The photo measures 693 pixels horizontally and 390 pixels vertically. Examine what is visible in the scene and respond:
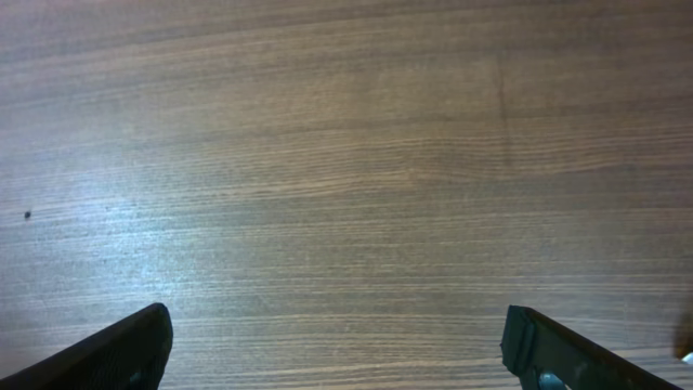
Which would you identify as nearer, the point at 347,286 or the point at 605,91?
the point at 347,286

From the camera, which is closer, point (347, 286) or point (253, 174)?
point (347, 286)

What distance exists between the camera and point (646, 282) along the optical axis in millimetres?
229

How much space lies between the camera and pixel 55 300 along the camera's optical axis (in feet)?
0.84

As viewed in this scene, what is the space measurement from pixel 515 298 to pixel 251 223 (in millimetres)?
191

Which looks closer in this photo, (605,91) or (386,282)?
(386,282)

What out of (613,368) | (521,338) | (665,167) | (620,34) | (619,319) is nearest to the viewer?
(613,368)

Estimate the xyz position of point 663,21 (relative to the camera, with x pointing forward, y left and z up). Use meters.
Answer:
(0.276, -0.253, 0.137)

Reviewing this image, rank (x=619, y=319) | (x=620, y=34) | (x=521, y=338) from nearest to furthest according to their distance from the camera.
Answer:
1. (x=521, y=338)
2. (x=619, y=319)
3. (x=620, y=34)

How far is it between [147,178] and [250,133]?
0.290 ft

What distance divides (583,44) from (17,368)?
48.6 centimetres

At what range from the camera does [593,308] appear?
228 millimetres

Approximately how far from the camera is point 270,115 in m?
0.28

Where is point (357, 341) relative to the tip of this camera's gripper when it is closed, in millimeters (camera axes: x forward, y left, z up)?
(139, -10, -64)

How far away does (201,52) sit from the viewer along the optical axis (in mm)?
302

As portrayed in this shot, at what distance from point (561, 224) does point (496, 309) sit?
2.96 inches

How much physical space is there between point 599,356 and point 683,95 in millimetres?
300

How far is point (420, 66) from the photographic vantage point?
0.925 feet

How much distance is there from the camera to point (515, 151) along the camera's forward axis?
25.8cm

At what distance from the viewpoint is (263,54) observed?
297 millimetres

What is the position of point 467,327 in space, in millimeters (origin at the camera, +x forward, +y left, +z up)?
(231, -82, -88)

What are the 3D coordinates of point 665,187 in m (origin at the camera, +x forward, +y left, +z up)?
(0.243, -0.225, 0.004)

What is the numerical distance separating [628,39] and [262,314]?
0.35 meters

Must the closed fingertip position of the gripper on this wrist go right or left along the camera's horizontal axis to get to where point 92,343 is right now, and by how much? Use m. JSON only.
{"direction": "left", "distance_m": 0.049}

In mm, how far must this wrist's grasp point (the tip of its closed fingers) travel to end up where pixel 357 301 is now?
151

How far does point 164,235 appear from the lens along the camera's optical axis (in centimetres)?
26.3

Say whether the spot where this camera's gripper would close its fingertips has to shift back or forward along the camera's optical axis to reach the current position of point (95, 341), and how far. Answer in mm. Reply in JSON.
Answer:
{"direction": "back", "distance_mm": 25}
